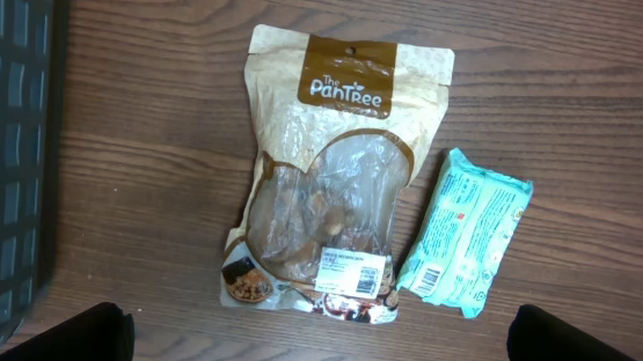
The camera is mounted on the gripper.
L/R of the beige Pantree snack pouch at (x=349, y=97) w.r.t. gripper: right
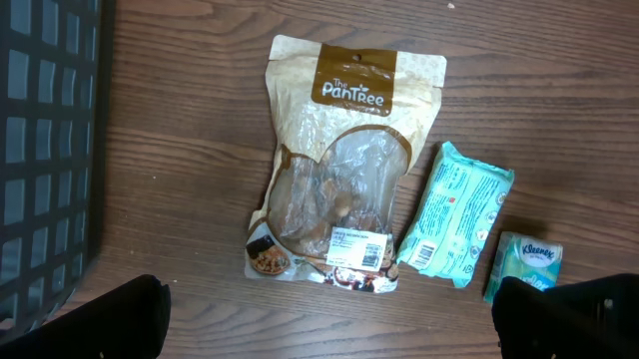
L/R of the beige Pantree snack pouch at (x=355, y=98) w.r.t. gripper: right
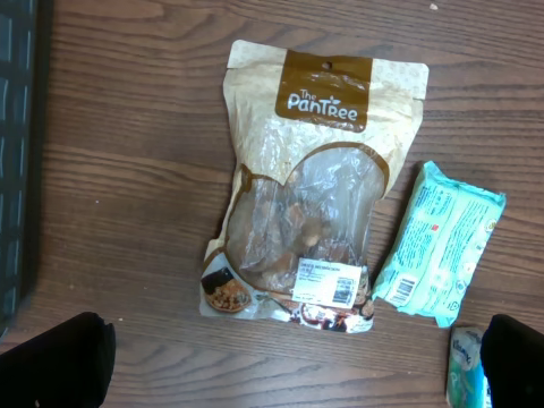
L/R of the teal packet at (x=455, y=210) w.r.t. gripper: right
